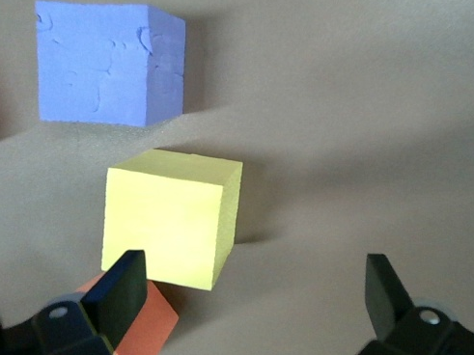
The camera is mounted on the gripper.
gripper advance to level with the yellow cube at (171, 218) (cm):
3.7
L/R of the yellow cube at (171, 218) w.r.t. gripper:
left
